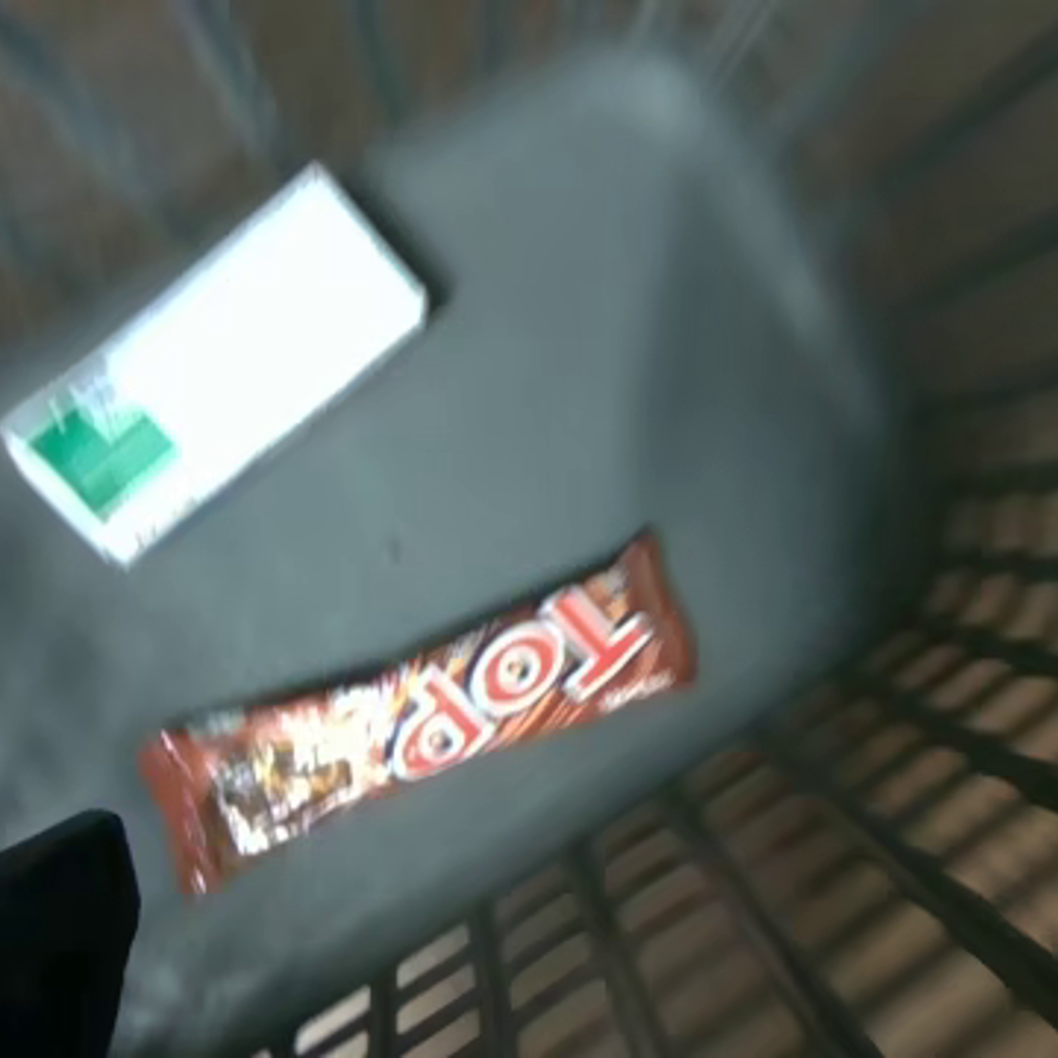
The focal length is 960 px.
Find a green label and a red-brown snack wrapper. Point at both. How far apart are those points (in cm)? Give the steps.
Green label: at (107, 451), depth ≈ 28.4 cm
Red-brown snack wrapper: at (268, 765), depth ≈ 30.8 cm
Offset across the image ≈ 10.8 cm
Depth offset = 30.8 - 28.4 = 2.4 cm
Distance = sqrt(offset across the image^2 + depth offset^2) = sqrt(10.8^2 + 2.4^2) = 11.1 cm
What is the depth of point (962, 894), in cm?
21.4
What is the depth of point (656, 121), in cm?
32.4
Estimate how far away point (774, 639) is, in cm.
33.4
